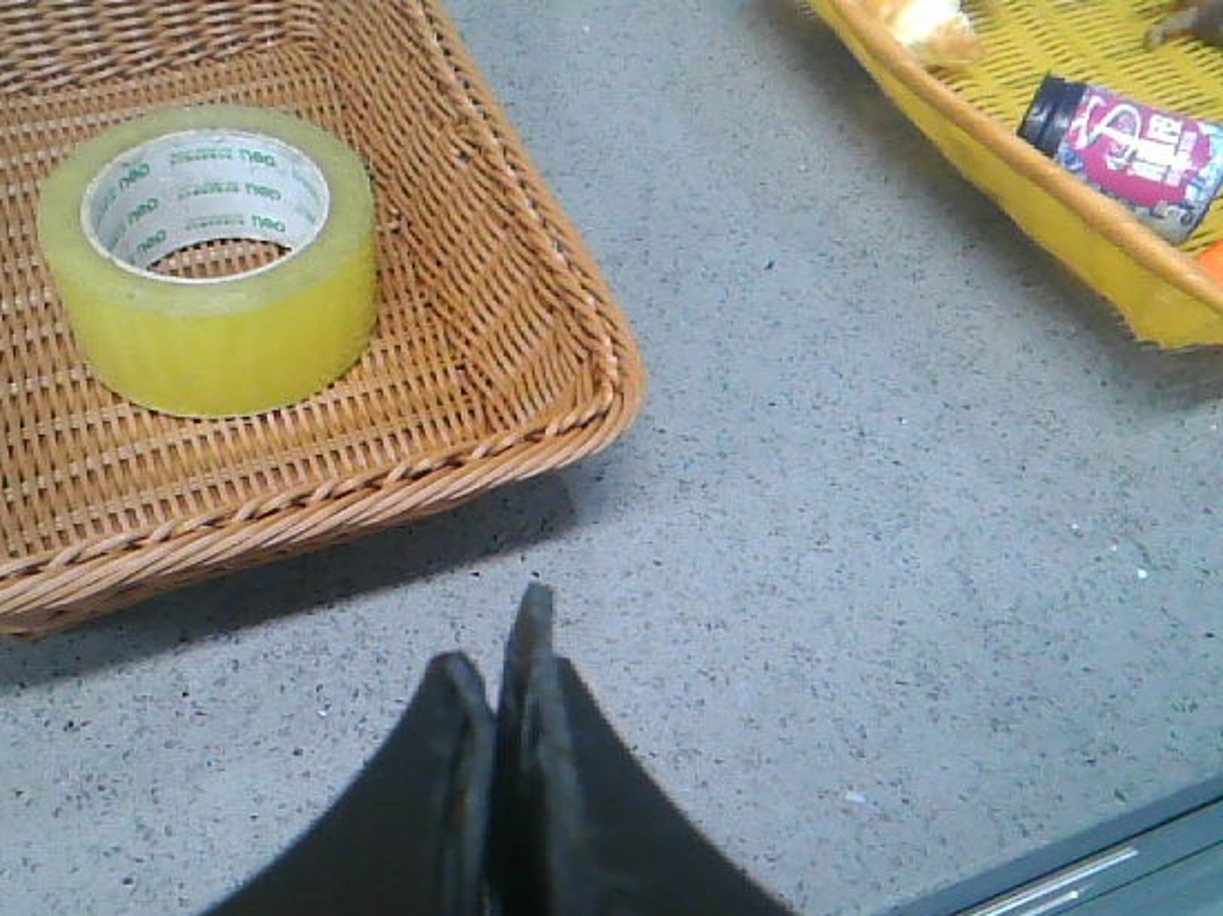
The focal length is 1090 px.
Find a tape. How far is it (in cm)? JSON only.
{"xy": [177, 179], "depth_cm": 40.1}
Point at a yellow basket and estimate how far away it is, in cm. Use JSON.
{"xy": [967, 110], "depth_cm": 42.2}
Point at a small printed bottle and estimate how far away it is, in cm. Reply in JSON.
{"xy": [1150, 157], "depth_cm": 43.0}
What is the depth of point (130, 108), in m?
0.488
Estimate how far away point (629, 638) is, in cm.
34.9
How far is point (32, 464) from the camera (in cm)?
36.8
